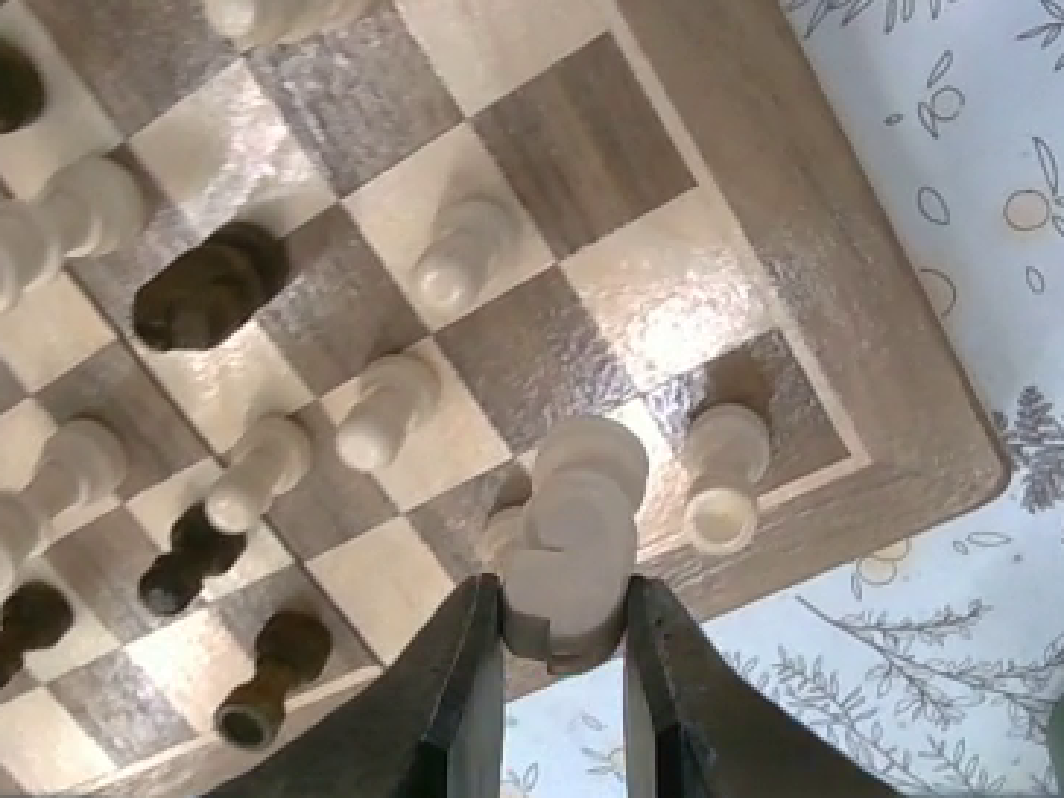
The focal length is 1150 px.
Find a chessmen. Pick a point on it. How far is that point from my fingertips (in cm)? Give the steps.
Where the fingertips would meet: pixel (556, 606), depth ≈ 14.9 cm
Chessmen: pixel (296, 641), depth ≈ 26.0 cm
Ahead = object depth - fingertip depth = 26.0 - 14.9 = 11.1 cm
Right of the fingertips ≈ -6.0 cm
Down from the fingertips ≈ 2.3 cm
Total distance = sqrt(ahead^2 + right^2 + down^2) = sqrt(11.1^2 + (-6.0)^2 + 2.3^2) = 12.8 cm
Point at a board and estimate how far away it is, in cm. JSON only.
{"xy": [574, 51], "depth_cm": 19.6}
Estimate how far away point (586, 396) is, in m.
0.226
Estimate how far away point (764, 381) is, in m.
0.219
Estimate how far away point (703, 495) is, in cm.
19.8
